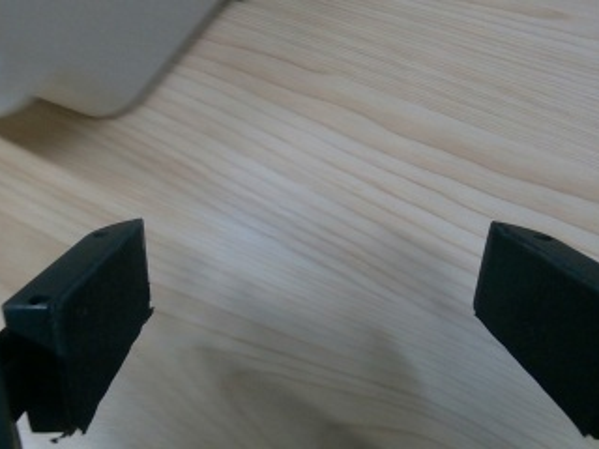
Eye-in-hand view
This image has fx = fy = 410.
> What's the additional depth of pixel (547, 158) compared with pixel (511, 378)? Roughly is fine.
4 cm
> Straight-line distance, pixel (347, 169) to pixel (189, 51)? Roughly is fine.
9 cm
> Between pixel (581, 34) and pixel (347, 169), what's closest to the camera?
pixel (347, 169)
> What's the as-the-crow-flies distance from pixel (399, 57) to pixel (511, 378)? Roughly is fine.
14 cm
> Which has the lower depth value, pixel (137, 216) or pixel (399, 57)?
pixel (137, 216)
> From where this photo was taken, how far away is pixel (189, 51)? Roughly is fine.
18 cm
